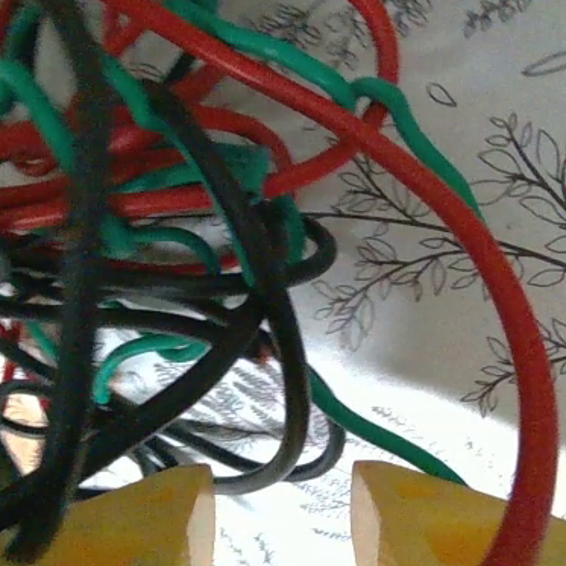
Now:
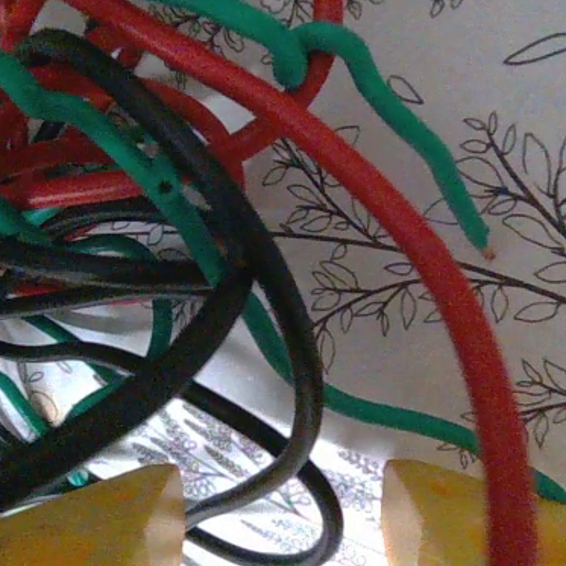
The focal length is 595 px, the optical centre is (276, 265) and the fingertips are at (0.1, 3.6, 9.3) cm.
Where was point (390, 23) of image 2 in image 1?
[431, 41]
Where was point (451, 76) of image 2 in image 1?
[480, 84]
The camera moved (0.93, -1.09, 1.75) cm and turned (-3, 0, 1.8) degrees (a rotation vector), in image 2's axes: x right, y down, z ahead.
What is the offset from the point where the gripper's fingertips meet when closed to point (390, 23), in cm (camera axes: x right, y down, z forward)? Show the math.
Match in image 1: (431, 41)
Lens distortion: small
Without the rotation = (431, 41) rotated by (3, 0, -1.8) degrees = (427, 0)
Shift in x = 427 - 390 = 37 px
Pixels from centre = 427 - 276 = 151 px
Depth = (focal length · move right - pixels from centre · move ahead) / shift = (595 · 0.93 - 151 · 1.75) / 37 = (553.35 - 264.25) / 37 = 289.1 / 37 = 7.8 cm
Right of the camera = (x - centre x) · depth / focal length = (390 - 276) · 7.8 / 595 = 1.5 cm
Down from the camera = (y - centre y) · depth / focal length = (23 - 265) · 7.8 / 595 = -3.2 cm
From the fingertips = (right, down, depth) - fingertips = (1.5, -3.2, 7.8) - (0.1, 3.6, 9.3) = (1.4, -6.8, -1.5) cm
Between the fingers? no
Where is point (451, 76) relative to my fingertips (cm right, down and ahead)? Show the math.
Match in image 1: (480, 84)
Lens distortion: small
Without the rotation = (480, 84) rotated by (3, 0, -1.8) degrees = (477, 43)
Shift in y = 43 - 76 = -33 px
Pixels from centre = 43 - 265 = -222 px
Depth = (focal length · move down - pixels from centre · move ahead) / shift = (595 · (-1.09) - (-222) · 1.75) / (-33) = (-648.55 - (-388.5)) / (-33) = -260.05 / (-33) = 7.9 cm
Right of the camera = (x - centre x) · depth / focal length = (451 - 276) · 7.9 / 595 = 2.3 cm
Down from the camera = (y - centre y) · depth / focal length = (76 - 265) · 7.9 / 595 = -2.5 cm
From the fingertips = (right, down, depth) - fingertips = (2.3, -2.5, 7.9) - (0.1, 3.6, 9.3) = (2.2, -6.1, -1.4) cm
Between the fingers? no
